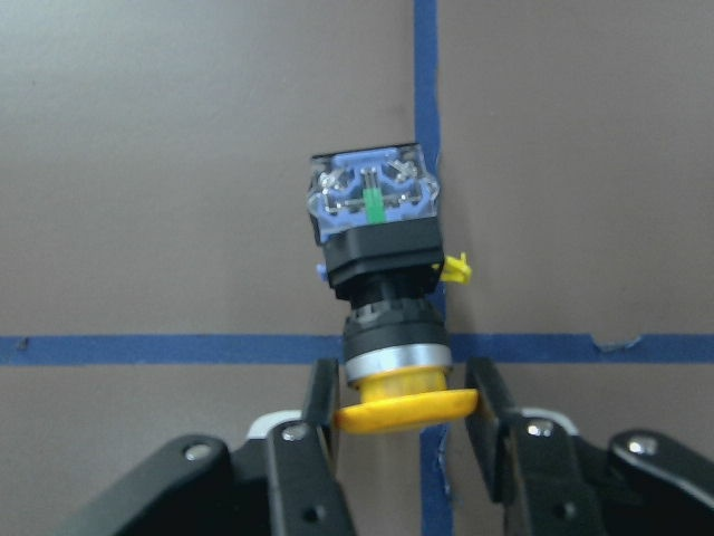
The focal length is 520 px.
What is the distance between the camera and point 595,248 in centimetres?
17.5

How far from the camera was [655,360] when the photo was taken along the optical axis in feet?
0.54

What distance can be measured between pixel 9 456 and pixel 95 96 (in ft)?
0.42

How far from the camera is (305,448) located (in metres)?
0.11

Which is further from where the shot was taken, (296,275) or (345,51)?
(345,51)

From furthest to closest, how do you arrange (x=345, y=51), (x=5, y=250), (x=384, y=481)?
(x=345, y=51) → (x=5, y=250) → (x=384, y=481)

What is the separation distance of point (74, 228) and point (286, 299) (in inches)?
3.09

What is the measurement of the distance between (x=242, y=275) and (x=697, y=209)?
0.16m

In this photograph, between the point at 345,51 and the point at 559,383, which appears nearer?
the point at 559,383

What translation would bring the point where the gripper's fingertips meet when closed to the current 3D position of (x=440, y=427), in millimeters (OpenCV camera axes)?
(11, 10, 0)

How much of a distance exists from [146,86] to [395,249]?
0.407 ft

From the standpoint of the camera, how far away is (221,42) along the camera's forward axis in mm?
201

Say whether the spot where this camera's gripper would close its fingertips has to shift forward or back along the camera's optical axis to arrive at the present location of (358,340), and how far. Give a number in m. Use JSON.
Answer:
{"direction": "back", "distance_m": 0.025}

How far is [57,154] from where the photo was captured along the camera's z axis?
18.8 cm

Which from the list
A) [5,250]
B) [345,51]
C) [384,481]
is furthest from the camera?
[345,51]

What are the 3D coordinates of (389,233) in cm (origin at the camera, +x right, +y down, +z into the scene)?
(0.6, -0.9, 14.0)

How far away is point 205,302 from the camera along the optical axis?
0.559 ft

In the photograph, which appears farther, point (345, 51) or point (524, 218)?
point (345, 51)

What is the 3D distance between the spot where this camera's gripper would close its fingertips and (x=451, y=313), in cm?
3.0

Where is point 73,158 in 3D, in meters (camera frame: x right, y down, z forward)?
(-0.105, -0.039, 0.187)

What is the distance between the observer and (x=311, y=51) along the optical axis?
199mm

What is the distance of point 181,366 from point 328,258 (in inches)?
2.42

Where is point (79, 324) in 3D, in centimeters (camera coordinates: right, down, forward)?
(-9.3, 1.9, 16.9)

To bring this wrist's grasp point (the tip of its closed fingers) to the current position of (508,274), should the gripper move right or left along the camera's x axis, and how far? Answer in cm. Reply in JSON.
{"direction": "right", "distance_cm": 3.6}

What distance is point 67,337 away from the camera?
167mm

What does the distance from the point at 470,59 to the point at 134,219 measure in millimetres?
136

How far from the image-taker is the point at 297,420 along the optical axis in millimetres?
119
